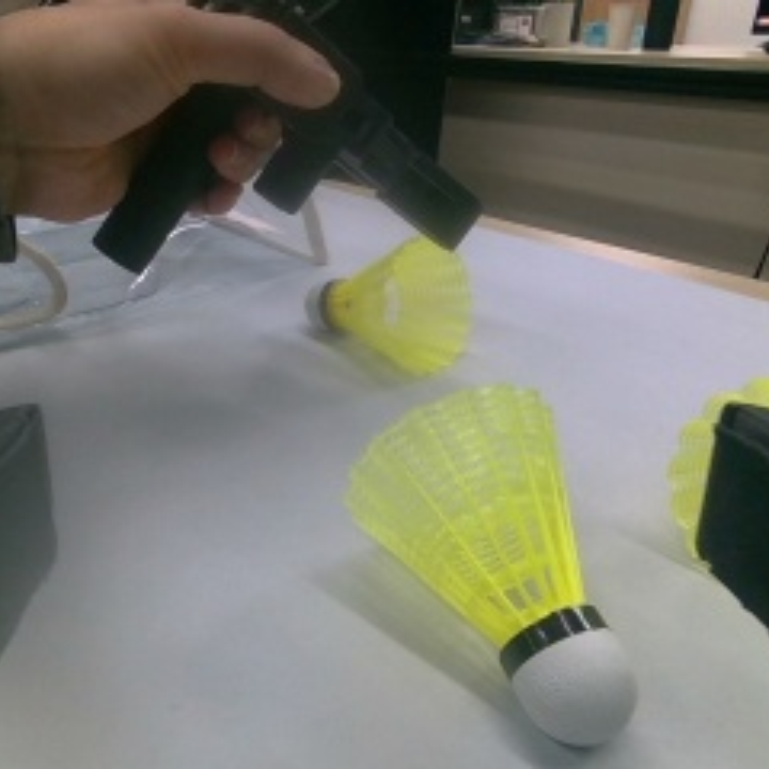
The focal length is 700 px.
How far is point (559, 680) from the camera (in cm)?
15.0
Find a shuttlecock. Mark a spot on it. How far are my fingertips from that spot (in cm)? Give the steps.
Where the fingertips would meet: at (368, 424), depth ≈ 11.2 cm
Shuttlecock: at (398, 305), depth ≈ 35.1 cm
Ahead = object depth - fingertip depth = 35.1 - 11.2 = 23.9 cm
Right of the fingertips ≈ 3.4 cm
Down from the fingertips ≈ -4.6 cm
Distance = √(ahead² + right² + down²) = √(23.9² + 3.4² + (-4.6)²) = 24.6 cm
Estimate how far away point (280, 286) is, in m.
0.425
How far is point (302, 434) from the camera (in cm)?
28.0
